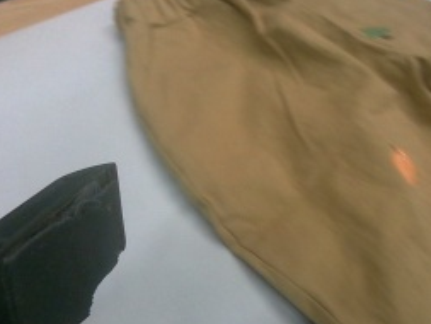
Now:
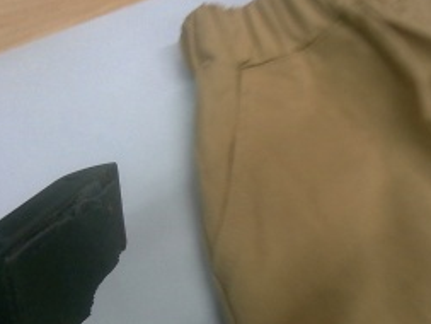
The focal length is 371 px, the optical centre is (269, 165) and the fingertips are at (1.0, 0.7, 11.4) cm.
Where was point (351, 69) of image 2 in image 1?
[221, 20]
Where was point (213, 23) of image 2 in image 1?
[133, 3]
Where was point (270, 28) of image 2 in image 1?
[169, 5]
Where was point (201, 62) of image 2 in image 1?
[127, 23]
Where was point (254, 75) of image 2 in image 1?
[162, 31]
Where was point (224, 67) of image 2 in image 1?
[141, 25]
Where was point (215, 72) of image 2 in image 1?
[136, 27]
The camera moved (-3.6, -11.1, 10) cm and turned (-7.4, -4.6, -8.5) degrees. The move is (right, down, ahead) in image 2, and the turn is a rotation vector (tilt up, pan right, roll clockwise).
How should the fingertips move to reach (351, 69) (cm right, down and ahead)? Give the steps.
Match in image 1: (221, 20)
Lens distortion: small
Corrected for the turn = (221, 20) rotated by (7.4, 4.6, 8.5) degrees = (276, -41)
Parallax in y = -41 − 69 = -110 px
Pixels from centre = -41 − 165 = -206 px
Depth = (focal length × move down − pixels from centre × move ahead) ÷ parallax = (371 × (-11.1) − (-206) × 10) ÷ (-110) = (-4118.1 − (-2060)) ÷ (-110) = -2058.1 ÷ (-110) = 18.7 cm
Right of the camera = (x − centre x) × depth ÷ focal length = (351 − 269) × 18.7 ÷ 371 = 4.1 cm
Down from the camera = (y − centre y) × depth ÷ focal length = (69 − 165) × 18.7 ÷ 371 = -4.8 cm
From the fingertips = (right, down, depth) − fingertips = (4.1, -4.8, 18.7) − (1.0, 0.7, 11.4) = (3.1, -5.5, 7.3) cm
Between the fingers? no
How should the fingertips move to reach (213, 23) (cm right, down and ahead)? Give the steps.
Match in image 1: (133, 3)
Lens distortion: small
Corrected for the turn = (133, 3) rotated by (7.4, 4.6, 8.5) degrees = (187, -70)
Parallax in y = -70 − 23 = -93 px
Pixels from centre = -70 − 165 = -235 px
Depth = (focal length × move down − pixels from centre × move ahead) ÷ parallax = (371 × (-11.1) − (-235) × 10) ÷ (-93) = (-4118.1 − (-2350)) ÷ (-93) = -1768.1 ÷ (-93) = 19.0 cm
Right of the camera = (x − centre x) × depth ÷ focal length = (213 − 269) × 19.0 ÷ 371 = -2.9 cm
Down from the camera = (y − centre y) × depth ÷ focal length = (23 − 165) × 19.0 ÷ 371 = -7.3 cm
From the fingertips = (right, down, depth) − fingertips = (-2.9, -7.3, 19.0) − (1.0, 0.7, 11.4) = (-3.9, -8.0, 7.6) cm
Between the fingers? no
